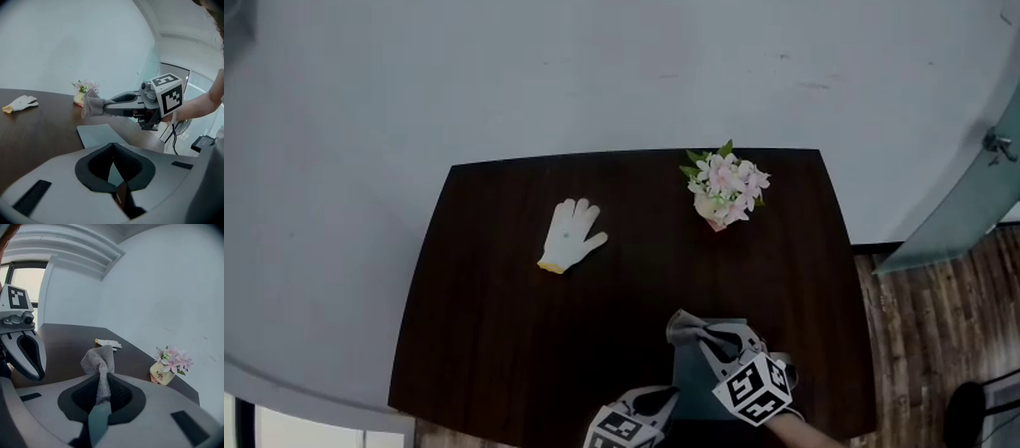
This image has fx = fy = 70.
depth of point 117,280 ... 0.918 m
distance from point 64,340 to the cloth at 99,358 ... 0.378 m
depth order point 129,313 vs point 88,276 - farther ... point 88,276
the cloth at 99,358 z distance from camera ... 0.121 m
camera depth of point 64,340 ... 0.379 m
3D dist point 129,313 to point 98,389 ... 0.769 m
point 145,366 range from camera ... 0.388 m
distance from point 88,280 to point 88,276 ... 0.087 m
